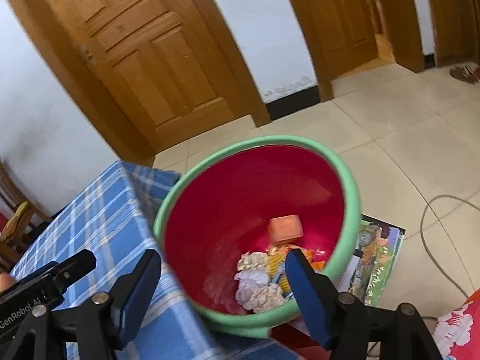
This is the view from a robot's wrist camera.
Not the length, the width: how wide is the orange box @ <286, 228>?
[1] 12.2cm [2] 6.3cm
2
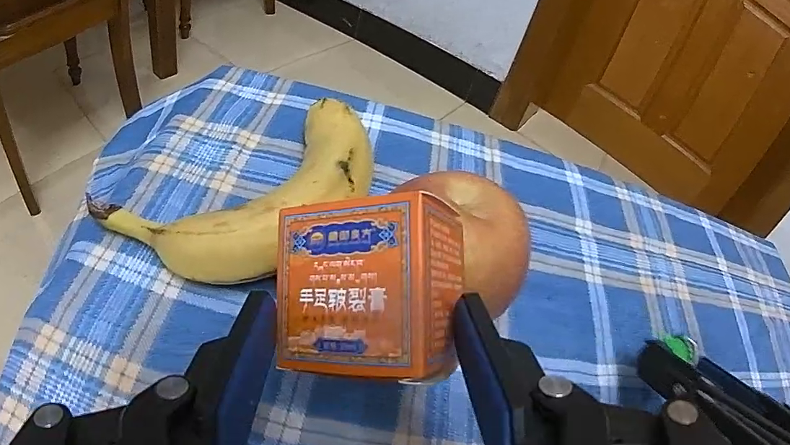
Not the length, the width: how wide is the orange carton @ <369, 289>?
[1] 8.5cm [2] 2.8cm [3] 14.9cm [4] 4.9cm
4
